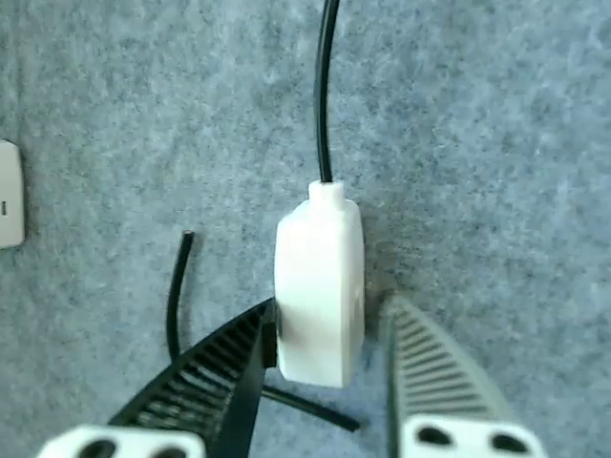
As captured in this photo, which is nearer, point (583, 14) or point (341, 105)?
point (583, 14)

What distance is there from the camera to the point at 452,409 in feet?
0.258

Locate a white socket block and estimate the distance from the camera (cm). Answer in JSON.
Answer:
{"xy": [321, 286], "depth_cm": 11.5}

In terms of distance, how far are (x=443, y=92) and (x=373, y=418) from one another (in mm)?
114

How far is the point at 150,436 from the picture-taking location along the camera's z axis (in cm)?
7.2

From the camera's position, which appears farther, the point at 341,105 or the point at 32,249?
the point at 32,249

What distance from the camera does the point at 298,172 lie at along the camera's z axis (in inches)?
5.97

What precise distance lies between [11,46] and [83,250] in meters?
0.104

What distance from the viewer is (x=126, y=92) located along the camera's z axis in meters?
0.181

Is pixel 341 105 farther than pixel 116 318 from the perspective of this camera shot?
No

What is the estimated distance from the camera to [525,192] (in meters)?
0.120

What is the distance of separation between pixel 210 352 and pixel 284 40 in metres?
0.103

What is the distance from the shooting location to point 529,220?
0.121 metres

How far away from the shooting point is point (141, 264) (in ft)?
0.655

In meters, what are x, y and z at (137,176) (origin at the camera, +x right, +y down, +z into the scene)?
(-0.073, -0.023, 0.189)

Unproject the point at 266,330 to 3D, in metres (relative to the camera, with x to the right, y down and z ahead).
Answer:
(-0.010, 0.026, 0.114)

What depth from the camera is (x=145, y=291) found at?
0.664ft

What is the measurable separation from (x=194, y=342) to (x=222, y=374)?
0.355 ft
